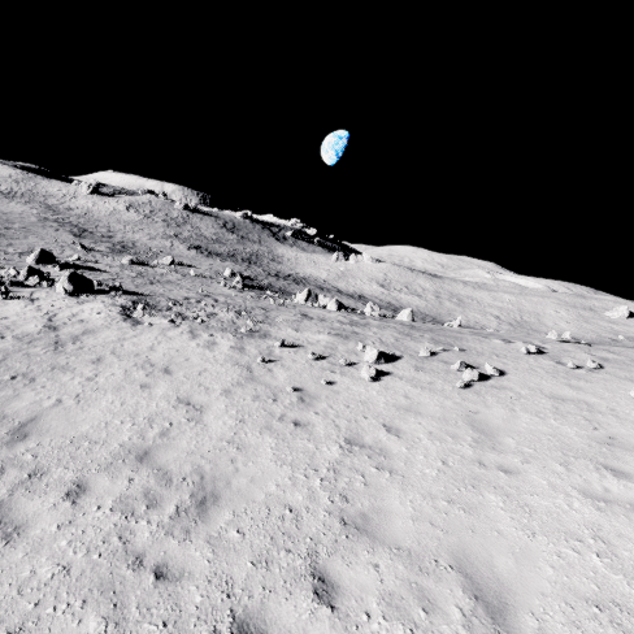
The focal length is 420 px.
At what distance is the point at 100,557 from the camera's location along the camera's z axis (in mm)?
5525

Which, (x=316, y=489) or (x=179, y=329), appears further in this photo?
(x=179, y=329)

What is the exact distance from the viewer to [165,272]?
42.4 meters

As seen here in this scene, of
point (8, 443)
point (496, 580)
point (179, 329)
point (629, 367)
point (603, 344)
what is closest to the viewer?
point (496, 580)

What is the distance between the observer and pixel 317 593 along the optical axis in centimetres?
527

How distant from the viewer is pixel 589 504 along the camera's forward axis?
274 inches

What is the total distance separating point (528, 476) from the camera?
7.63 m

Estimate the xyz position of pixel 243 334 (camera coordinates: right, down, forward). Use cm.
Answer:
(-282, 67, 1600)

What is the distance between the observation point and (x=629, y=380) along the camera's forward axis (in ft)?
39.3

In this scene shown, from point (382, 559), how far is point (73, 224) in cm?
7468

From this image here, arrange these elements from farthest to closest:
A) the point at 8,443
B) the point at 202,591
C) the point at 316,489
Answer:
the point at 8,443
the point at 316,489
the point at 202,591

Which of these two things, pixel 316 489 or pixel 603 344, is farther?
pixel 603 344

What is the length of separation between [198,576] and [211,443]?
3.04m

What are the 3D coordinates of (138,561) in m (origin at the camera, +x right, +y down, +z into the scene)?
(-2.31, 3.16, 5.51)

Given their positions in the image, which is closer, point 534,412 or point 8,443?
point 8,443

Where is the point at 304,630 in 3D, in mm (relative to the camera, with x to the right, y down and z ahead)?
(-139, 3521, 4809)

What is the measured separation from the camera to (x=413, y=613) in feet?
16.7

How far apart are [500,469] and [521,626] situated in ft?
10.1

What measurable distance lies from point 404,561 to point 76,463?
5659 mm

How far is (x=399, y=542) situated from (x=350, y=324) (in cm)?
1383

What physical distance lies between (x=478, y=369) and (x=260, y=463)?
801cm

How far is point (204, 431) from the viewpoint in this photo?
8.65 m

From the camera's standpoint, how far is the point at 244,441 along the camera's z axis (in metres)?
8.40
